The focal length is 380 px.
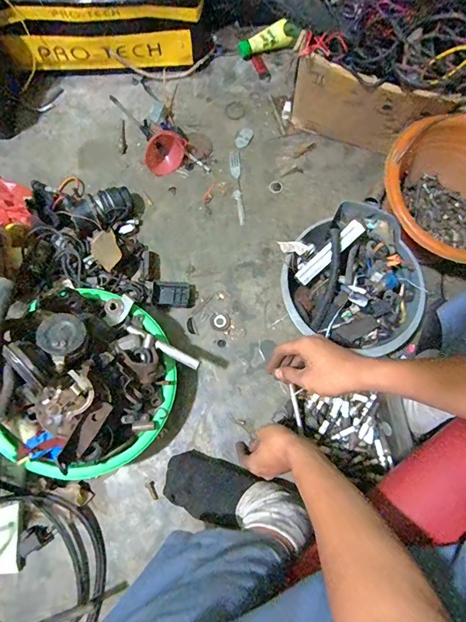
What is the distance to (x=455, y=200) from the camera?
0.705 metres

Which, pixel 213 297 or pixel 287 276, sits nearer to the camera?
pixel 287 276

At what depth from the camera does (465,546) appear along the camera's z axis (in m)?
0.412

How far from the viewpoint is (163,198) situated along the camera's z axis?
0.761 metres

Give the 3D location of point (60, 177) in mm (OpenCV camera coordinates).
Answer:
(-350, -270, 762)

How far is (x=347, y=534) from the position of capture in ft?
1.196

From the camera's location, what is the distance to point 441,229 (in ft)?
2.199

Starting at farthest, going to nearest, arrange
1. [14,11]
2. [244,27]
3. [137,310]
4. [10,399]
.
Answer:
1. [244,27]
2. [14,11]
3. [137,310]
4. [10,399]

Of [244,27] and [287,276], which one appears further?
[244,27]

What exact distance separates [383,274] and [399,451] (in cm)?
29.7

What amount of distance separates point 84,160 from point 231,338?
18.50 inches

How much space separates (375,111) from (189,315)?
0.484 m

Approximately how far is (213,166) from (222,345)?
1.214 feet

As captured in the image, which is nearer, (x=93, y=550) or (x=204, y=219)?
(x=93, y=550)

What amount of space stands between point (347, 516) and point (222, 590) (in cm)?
14.5

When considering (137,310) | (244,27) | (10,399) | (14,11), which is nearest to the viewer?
(10,399)

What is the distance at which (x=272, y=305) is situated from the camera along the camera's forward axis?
710 millimetres

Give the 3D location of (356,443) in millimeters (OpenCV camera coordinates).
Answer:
(208, 221, 630)

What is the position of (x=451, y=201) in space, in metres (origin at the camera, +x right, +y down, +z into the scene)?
(0.409, -0.204, 0.704)

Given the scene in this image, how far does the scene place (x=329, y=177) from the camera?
0.767 meters

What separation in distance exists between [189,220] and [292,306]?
0.959 ft

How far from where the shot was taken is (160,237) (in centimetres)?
74.2

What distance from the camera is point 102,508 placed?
0.629m
